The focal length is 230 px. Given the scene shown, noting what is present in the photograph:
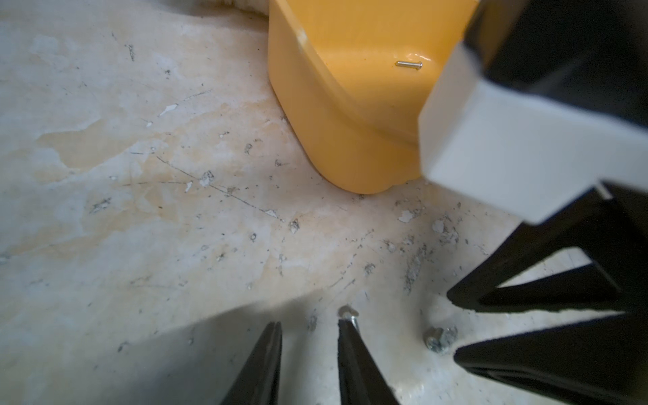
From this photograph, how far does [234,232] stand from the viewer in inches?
4.99

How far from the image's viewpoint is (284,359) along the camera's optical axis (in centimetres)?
10.7

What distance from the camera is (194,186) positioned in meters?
0.132

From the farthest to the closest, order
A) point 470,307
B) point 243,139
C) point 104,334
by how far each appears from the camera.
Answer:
point 243,139 → point 470,307 → point 104,334

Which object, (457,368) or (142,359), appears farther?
(457,368)

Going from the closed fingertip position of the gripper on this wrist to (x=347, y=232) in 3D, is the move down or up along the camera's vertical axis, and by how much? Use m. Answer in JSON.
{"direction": "up", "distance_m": 0.033}

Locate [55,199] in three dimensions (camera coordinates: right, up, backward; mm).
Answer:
(-125, 1, -109)

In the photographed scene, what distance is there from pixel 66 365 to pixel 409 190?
206mm

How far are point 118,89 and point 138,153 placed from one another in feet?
0.162

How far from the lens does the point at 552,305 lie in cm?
10.9

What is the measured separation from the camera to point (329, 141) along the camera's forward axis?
0.121 m

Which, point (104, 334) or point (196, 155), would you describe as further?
point (196, 155)

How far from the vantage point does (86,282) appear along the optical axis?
9.9 centimetres

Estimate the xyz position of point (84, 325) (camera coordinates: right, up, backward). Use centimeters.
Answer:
(-9.5, -4.7, -9.3)

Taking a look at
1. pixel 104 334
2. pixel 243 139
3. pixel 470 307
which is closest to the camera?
pixel 104 334

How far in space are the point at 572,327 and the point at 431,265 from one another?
0.082m

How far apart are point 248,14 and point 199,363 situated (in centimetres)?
26.6

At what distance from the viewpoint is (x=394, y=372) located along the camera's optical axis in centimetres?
6.6

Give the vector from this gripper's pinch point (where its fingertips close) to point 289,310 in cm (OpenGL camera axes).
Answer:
(-1.3, -0.2, -2.2)

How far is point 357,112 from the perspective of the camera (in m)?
0.095

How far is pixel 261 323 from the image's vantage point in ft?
0.365

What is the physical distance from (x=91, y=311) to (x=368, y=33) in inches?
10.85

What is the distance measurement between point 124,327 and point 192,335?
0.027 m

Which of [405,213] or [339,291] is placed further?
[405,213]

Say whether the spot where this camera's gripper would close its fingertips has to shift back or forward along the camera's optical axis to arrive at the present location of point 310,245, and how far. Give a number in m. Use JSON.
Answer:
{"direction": "forward", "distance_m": 0.041}

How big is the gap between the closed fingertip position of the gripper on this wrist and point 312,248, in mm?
47

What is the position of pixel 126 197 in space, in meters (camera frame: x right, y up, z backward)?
(-0.098, 0.002, -0.119)
